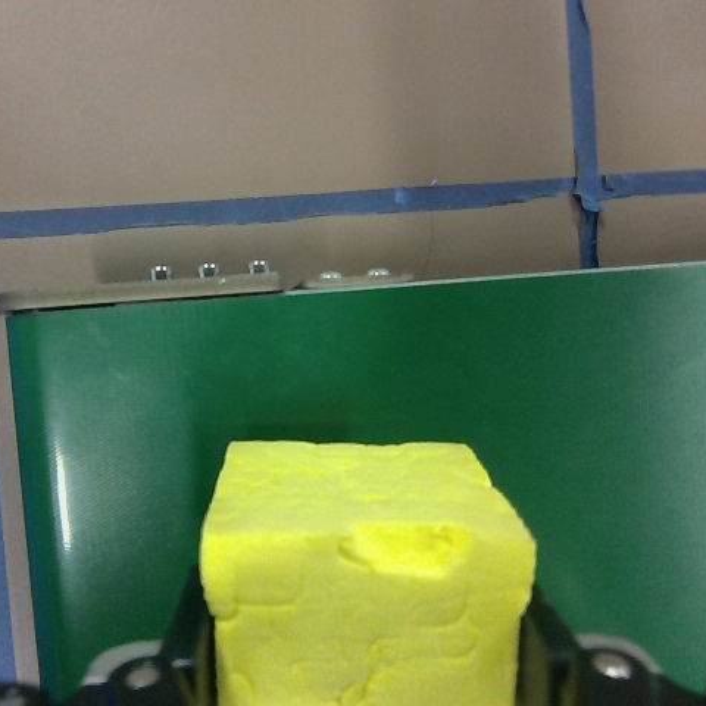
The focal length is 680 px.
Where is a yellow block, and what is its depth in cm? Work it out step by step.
Pixel: (366, 569)
Edge pixels: (202, 573), (533, 573)
Span in pixels = 533 - 202 = 331 px
Physical span ≈ 6.1 cm
Distance from the camera = focal length · physical span / span in pixels = 680 · 6.1 / 331 = 12.5 cm
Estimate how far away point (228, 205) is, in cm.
26.0
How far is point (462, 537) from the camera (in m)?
0.125
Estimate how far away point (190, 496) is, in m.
0.192
